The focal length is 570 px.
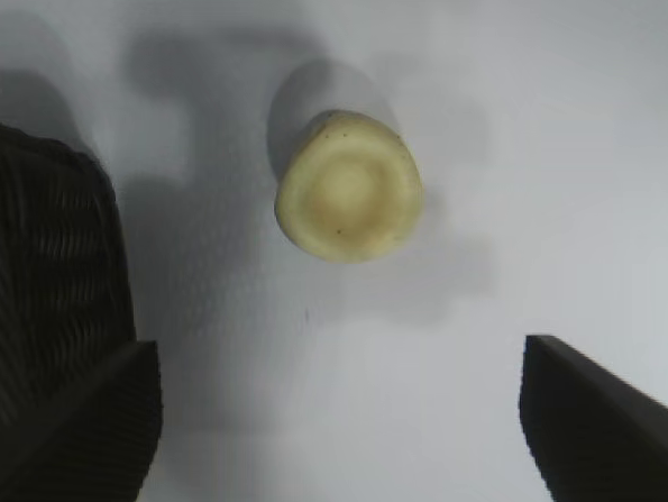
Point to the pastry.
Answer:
(349, 199)

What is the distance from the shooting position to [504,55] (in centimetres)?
21.0

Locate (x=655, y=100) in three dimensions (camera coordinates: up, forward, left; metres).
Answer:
(0.052, 0.200, -0.111)

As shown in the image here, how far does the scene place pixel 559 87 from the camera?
0.207 m

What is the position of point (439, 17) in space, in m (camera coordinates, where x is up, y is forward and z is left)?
(0.086, 0.212, -0.039)

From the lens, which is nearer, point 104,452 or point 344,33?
point 104,452

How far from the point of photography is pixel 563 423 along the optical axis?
0.105 m

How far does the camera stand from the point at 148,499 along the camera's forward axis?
26.1cm

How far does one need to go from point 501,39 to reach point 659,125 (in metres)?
0.062

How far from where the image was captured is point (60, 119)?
0.775 feet

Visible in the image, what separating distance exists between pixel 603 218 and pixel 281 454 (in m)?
0.162

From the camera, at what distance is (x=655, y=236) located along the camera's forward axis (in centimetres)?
20.5

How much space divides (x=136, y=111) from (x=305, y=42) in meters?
0.075

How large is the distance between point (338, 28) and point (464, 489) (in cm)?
18.6

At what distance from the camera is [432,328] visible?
229 millimetres

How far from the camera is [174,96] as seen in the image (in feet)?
0.757
